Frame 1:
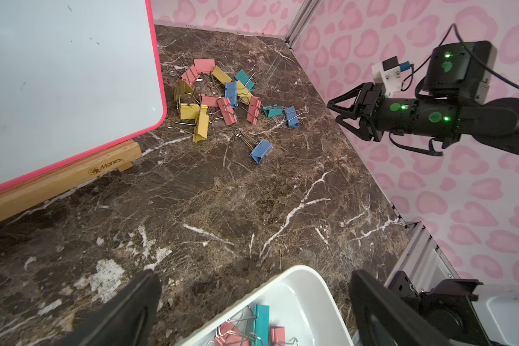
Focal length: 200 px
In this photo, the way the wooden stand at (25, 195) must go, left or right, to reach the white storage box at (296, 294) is right.
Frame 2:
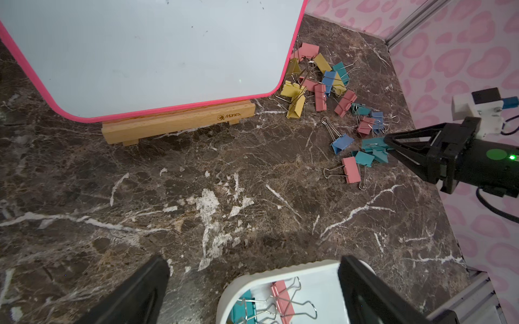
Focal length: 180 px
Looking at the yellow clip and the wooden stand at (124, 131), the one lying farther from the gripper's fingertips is the yellow clip.
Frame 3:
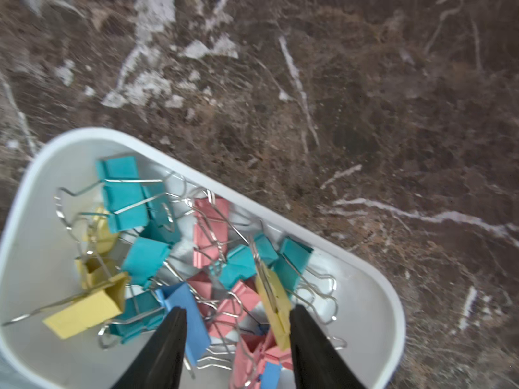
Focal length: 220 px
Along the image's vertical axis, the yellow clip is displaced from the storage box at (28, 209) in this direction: down.
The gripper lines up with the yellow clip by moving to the right.
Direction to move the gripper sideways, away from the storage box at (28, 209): right.
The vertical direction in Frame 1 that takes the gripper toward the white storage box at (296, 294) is down.
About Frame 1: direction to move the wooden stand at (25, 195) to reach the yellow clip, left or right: right
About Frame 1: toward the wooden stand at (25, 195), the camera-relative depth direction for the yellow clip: closer
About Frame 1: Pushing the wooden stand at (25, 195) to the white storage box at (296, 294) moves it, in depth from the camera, farther
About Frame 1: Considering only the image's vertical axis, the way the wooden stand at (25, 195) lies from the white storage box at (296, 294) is up.
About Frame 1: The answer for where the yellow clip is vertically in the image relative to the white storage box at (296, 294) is up.
